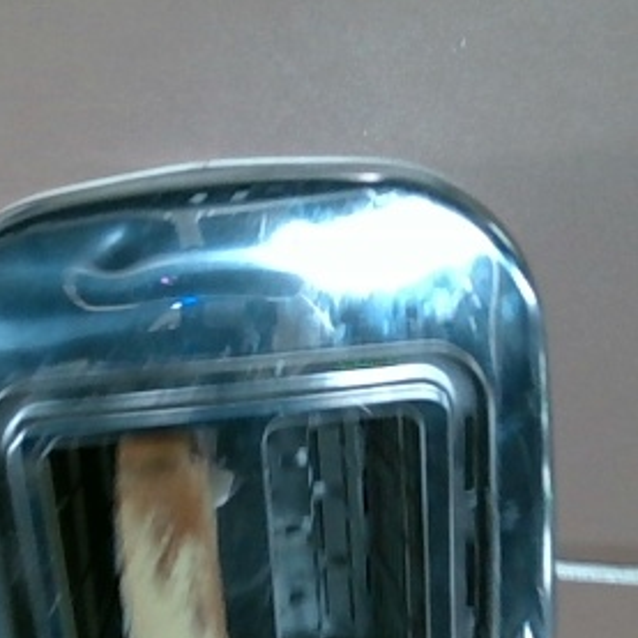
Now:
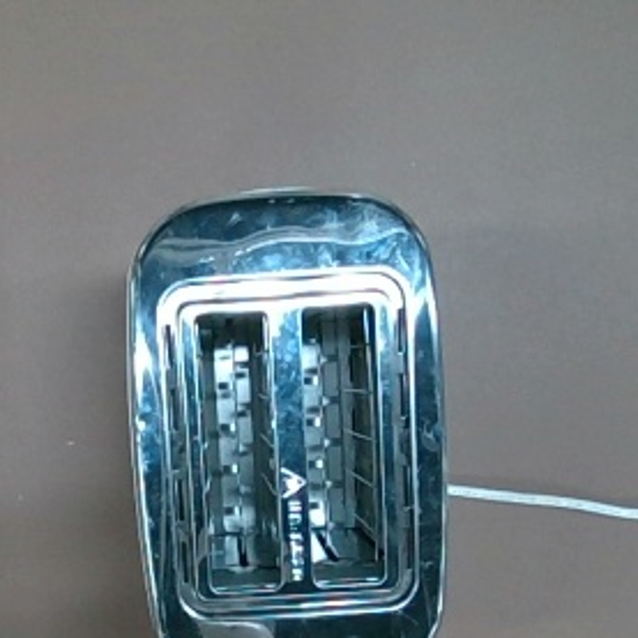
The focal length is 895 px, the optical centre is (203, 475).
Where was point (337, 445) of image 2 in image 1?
[343, 620]
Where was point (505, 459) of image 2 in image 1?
[597, 518]
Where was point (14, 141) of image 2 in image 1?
out of view
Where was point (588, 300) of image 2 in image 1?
out of view
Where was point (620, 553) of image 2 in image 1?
out of view
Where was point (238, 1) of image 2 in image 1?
out of view
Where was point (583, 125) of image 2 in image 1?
out of view
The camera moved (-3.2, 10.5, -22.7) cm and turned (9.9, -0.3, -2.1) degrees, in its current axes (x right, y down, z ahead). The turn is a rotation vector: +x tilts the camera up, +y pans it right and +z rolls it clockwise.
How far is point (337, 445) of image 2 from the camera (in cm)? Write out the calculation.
Match in image 1: (343, 620)
Lens distortion: small
With the camera's turn undone = (343, 620) rotated by (-9.9, 0.3, 2.1) degrees = (346, 791)
Shift in y = 791 − 445 = 346 px
Pixels from centre = 791 − 475 = 316 px
Depth = (focal length × move down − pixels from centre × move ahead) / shift = (895 × 10.5 − 316 × (-22.7)) / 346 = (9397.5 − (-7173.2)) / 346 = 16570.7 / 346 = 47.9 cm
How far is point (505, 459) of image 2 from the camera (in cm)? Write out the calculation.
Match in image 1: (597, 518)
Lens distortion: small
With the camera's turn undone = (597, 518) rotated by (-9.9, 0.3, 2.1) degrees = (608, 691)
Shift in y = 691 − 459 = 232 px
Pixels from centre = 691 − 475 = 216 px
Depth = (focal length × move down − pixels from centre × move ahead) / shift = (895 × 10.5 − 216 × (-22.7)) / 232 = (9397.5 − (-4903.2)) / 232 = 14300.7 / 232 = 61.6 cm
